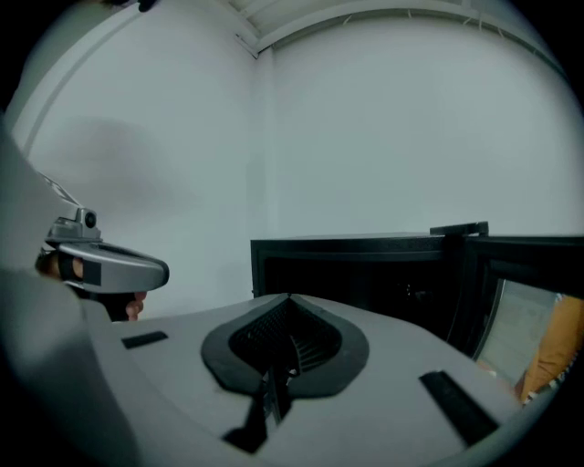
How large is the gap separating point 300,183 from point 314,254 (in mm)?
463

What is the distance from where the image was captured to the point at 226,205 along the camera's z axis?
0.602 meters

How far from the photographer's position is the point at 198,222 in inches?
19.16

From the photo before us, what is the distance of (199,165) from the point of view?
1.582 ft

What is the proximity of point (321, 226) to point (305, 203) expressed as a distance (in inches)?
4.94

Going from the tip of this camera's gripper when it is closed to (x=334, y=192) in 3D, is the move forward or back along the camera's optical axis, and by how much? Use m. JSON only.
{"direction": "forward", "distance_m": 0.436}

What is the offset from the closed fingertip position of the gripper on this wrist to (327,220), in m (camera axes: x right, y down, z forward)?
(0.154, -0.095, 0.453)

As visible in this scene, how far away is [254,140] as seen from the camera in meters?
0.680

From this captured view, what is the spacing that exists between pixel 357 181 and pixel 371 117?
1.036 ft

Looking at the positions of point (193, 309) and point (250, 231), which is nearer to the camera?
point (193, 309)

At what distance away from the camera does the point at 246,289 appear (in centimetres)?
67.1

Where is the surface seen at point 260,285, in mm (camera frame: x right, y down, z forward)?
(-64, 115, 269)

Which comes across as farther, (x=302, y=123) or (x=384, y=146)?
(x=302, y=123)

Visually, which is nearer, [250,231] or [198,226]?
[198,226]

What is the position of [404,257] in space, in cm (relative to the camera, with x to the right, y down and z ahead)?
(15.8, 3.8, 15.9)

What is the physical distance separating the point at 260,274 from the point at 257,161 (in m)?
0.606

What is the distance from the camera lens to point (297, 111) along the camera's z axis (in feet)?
1.999

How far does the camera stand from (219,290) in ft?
1.786

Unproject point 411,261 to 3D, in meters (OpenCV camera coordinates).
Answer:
(0.170, 0.044, 0.156)

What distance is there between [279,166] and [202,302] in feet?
2.347

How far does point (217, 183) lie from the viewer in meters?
0.560

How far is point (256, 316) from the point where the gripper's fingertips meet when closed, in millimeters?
36

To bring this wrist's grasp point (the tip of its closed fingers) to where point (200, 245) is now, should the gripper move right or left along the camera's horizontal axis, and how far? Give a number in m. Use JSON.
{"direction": "left", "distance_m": 0.358}

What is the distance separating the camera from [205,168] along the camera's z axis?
50.8 centimetres

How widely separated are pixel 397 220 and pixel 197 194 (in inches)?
30.55
